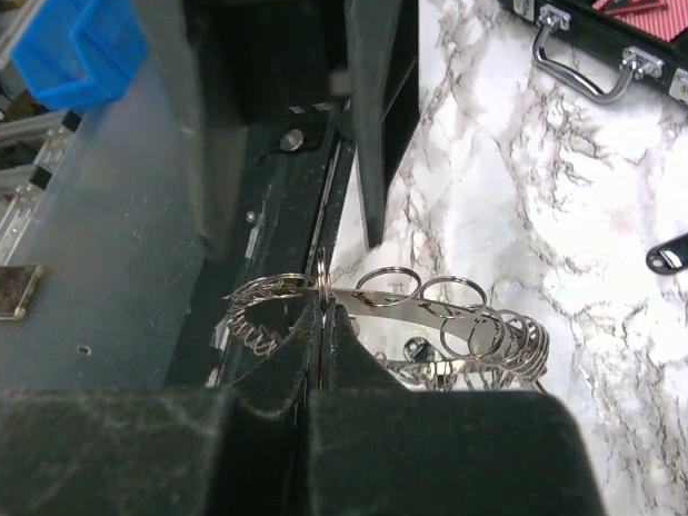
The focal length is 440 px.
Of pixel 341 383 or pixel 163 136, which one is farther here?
pixel 163 136

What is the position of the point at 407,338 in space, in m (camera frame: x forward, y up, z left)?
(0.350, -0.065, -0.051)

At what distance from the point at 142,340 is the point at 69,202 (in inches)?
12.53

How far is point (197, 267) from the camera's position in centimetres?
47.6

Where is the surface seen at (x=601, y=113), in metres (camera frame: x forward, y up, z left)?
(0.368, 0.123, -0.220)

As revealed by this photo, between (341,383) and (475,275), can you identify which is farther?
(475,275)

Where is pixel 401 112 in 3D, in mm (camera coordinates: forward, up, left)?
(170, 57, -23)

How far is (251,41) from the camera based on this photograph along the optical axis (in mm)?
162

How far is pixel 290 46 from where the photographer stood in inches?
6.45

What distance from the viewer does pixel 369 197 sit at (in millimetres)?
127

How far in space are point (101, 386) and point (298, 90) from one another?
419 mm

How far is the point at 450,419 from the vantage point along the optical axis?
0.108ft

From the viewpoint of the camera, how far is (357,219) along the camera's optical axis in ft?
1.38

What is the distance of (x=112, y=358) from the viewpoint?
0.47 metres

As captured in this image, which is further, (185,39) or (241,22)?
(241,22)

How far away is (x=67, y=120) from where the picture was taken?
735 mm

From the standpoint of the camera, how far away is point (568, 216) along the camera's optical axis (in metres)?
0.34

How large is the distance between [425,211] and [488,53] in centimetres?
19.4

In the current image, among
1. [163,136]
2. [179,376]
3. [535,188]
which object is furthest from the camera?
[163,136]

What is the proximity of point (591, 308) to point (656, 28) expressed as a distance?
244 millimetres

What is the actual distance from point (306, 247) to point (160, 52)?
306mm

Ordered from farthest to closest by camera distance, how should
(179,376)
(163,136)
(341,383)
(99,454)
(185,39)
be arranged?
(163,136)
(179,376)
(185,39)
(341,383)
(99,454)

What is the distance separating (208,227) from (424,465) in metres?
0.11
